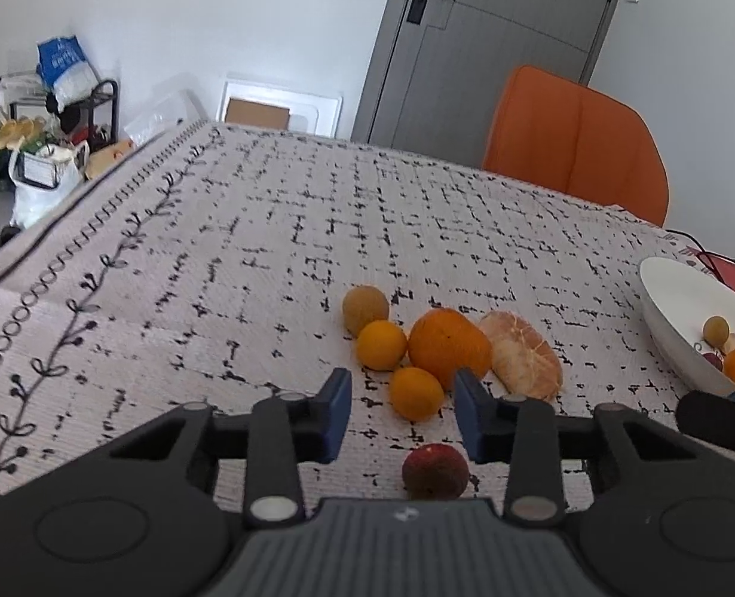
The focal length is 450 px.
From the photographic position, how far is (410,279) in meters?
0.288

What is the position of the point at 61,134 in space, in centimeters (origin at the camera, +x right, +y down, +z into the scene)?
(-122.8, -61.4, 136.2)

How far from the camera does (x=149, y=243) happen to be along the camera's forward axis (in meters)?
0.255

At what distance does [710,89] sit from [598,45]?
688 millimetres

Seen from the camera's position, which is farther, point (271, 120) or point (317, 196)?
point (271, 120)

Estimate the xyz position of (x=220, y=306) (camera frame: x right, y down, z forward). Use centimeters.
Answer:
(-7.8, 0.5, 22.8)

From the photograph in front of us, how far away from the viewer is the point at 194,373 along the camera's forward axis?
0.190 metres

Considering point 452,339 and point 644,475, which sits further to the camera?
point 452,339

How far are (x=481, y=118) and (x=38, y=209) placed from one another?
1734 millimetres

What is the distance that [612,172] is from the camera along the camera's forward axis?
808mm

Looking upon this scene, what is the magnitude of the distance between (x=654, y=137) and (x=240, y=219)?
55.40 inches

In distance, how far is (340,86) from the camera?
5.111ft

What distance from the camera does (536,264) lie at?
1.141 feet

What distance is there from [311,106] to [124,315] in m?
1.562

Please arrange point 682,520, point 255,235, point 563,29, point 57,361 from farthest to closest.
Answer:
point 563,29, point 255,235, point 57,361, point 682,520

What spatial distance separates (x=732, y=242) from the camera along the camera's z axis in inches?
33.55

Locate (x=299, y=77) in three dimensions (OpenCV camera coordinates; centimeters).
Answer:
(-27.1, -82.9, 152.5)

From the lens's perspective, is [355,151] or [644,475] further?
[355,151]

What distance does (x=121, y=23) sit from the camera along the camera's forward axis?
1311 millimetres

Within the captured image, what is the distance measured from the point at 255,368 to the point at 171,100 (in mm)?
1560

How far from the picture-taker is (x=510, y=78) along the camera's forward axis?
71.3 centimetres

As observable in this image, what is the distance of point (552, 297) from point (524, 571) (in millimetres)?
299

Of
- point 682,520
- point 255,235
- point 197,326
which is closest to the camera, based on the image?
point 682,520
